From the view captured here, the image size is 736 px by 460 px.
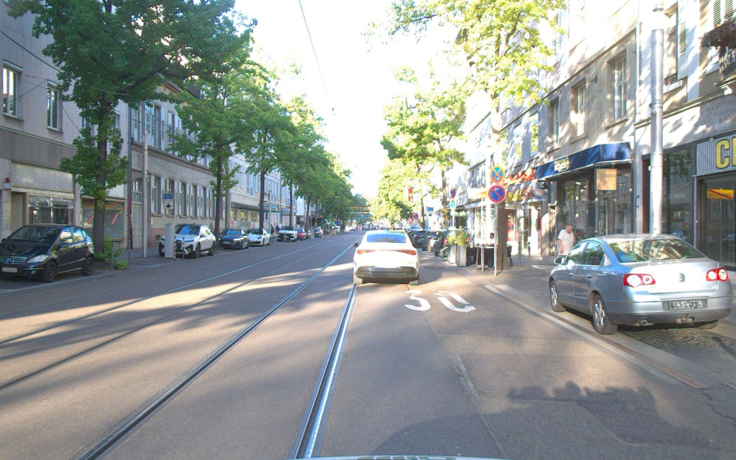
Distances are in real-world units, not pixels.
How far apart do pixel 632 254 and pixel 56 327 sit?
29.5 ft

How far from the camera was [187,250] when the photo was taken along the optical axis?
3174 cm

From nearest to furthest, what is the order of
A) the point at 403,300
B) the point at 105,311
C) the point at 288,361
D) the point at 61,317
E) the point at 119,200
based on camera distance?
the point at 288,361 < the point at 61,317 < the point at 105,311 < the point at 403,300 < the point at 119,200

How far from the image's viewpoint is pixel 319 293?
14.6 m

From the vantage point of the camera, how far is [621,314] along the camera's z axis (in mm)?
9252

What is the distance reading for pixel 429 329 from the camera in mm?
9368

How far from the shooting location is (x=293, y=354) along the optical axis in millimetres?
7616

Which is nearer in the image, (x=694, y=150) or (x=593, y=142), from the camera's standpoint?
(x=694, y=150)

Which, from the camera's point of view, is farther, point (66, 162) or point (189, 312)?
point (66, 162)

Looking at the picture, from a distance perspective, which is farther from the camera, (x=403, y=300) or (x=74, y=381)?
(x=403, y=300)

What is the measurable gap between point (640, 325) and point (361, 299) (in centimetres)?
569

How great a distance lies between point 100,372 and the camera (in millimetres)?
6824

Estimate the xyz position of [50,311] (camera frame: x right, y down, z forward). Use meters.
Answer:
(-6.26, 1.56, 11.95)

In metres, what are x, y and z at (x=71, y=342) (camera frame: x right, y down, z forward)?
(-4.23, 1.55, 8.67)

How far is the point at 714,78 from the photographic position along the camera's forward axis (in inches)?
626

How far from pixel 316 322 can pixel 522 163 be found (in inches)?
1093

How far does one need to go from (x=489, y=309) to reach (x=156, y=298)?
748 cm

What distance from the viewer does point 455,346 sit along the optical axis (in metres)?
8.08

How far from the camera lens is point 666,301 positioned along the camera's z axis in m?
8.68

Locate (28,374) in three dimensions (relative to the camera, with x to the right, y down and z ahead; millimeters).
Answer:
(-3766, 1542, 6753)

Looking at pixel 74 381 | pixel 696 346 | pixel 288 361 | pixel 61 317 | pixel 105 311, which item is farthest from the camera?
pixel 105 311

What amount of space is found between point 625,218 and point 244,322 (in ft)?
53.3

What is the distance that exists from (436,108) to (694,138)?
25412mm
